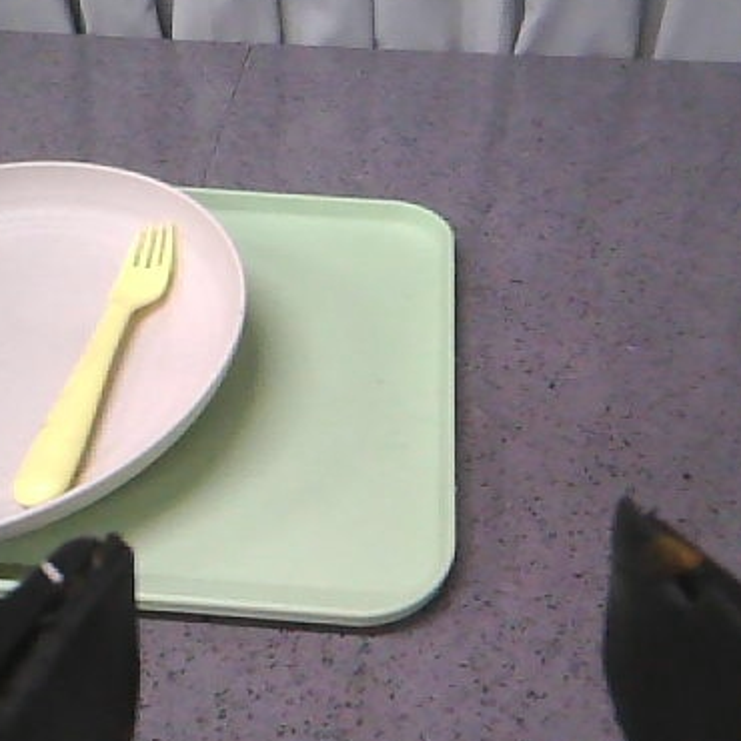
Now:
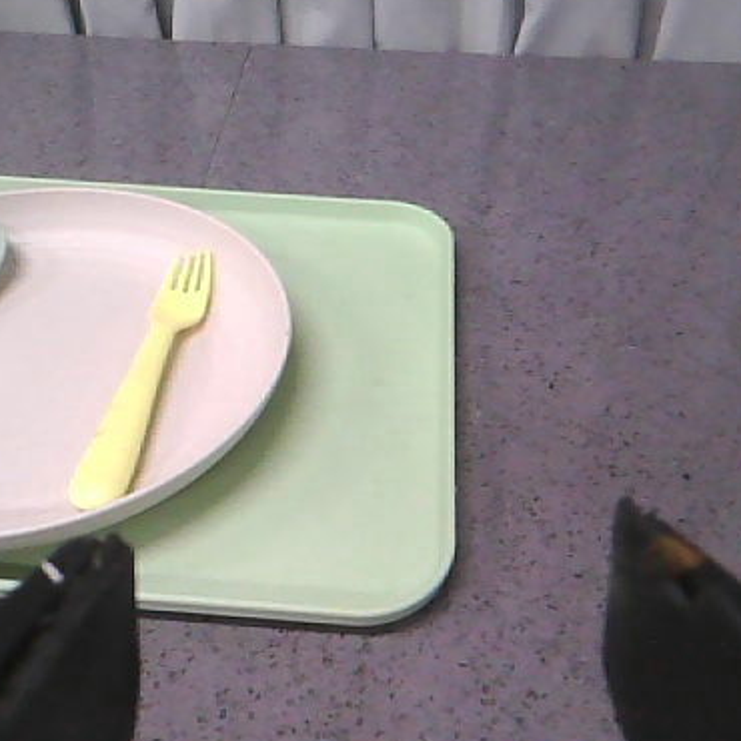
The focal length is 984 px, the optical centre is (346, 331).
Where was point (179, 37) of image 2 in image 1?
[179, 36]
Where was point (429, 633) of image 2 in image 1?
[429, 633]
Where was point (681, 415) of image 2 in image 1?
[682, 415]
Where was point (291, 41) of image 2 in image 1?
[291, 40]
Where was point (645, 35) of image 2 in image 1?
[646, 34]
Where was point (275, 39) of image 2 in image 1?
[275, 38]
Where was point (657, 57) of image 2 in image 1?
[658, 56]
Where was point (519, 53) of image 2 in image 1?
[520, 52]
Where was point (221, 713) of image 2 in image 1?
[220, 714]
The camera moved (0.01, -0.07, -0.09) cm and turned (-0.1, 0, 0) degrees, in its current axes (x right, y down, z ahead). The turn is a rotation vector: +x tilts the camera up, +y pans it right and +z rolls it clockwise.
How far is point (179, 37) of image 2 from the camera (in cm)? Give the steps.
Same point in image 1: (179, 36)
Lens distortion: small
With the camera's turn undone = (179, 36) rotated by (0.1, 0, 0) degrees = (179, 34)
Parallax in y = 34 - 37 = -3 px, too small to triangulate
Depth by eye ~ 74.2 cm
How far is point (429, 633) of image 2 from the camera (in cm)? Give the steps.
Same point in image 1: (429, 633)
Lens distortion: small
With the camera's turn undone = (429, 633) rotated by (0.1, 0, 0) degrees = (429, 631)
Parallax in y = 631 - 633 = -2 px, too small to triangulate
Depth by eye ~ 34.0 cm
